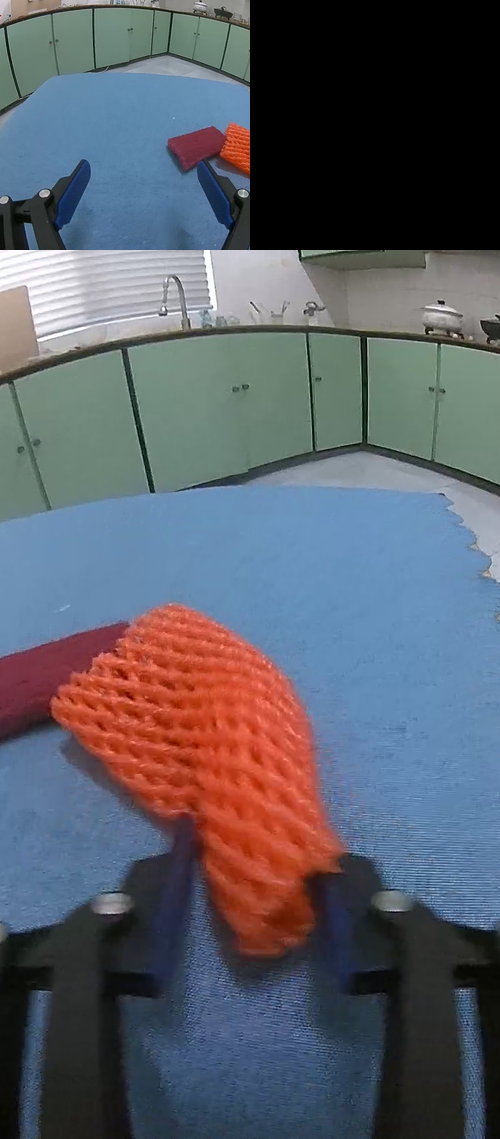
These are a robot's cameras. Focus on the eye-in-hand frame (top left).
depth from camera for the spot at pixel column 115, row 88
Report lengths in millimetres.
320 millimetres.
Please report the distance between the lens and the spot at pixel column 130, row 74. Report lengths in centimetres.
37.9 centimetres.
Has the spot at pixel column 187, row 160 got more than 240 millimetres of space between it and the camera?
No.
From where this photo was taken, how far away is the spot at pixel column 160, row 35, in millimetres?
2045 millimetres.
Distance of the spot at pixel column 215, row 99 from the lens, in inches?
11.2 inches.
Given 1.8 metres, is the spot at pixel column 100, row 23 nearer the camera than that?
Yes.
